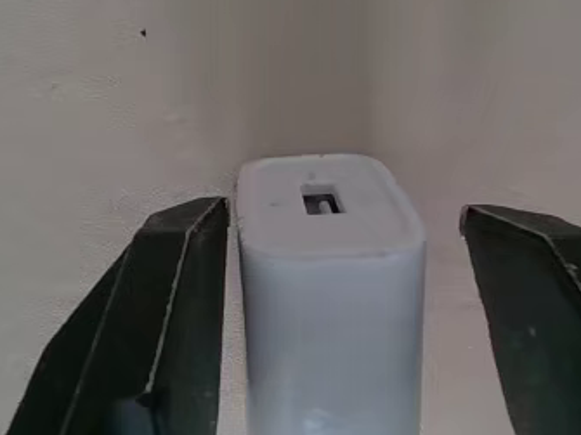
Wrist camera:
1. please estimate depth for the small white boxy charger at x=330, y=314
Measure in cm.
8.6 cm
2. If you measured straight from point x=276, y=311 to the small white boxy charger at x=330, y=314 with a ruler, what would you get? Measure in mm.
7 mm
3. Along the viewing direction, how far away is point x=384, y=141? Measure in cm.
12.0 cm
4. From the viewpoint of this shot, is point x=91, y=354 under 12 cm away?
yes
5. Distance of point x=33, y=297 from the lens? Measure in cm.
12.4 cm
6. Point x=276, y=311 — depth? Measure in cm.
8.8 cm
